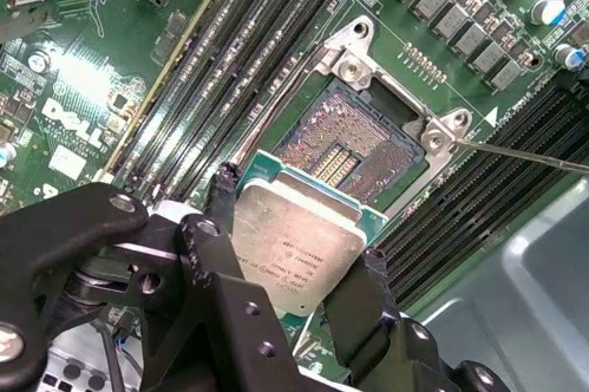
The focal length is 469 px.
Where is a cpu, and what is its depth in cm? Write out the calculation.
Position in the image: (295, 265)
Opposite edges: (234, 206), (344, 274)
Size in pixels = √((344 − 234)² + (274 − 206)²) = 129 px
True size ≈ 4.1 cm
Distance = focal length × true size / size in pixels = 469 × 4.1 / 129 = 14.9 cm
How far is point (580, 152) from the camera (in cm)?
19.5
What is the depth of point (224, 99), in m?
0.19
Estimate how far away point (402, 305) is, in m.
0.24
